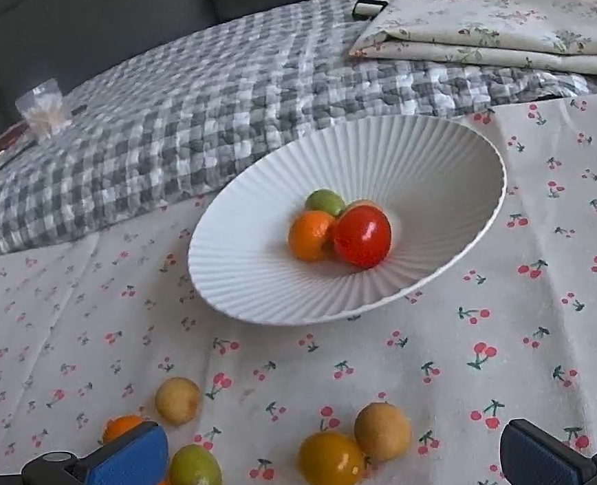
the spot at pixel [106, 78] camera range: 35.4 inches
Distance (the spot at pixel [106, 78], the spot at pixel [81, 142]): 15.3 inches
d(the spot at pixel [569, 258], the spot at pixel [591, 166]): 3.8 inches
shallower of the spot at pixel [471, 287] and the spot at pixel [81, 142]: the spot at pixel [471, 287]
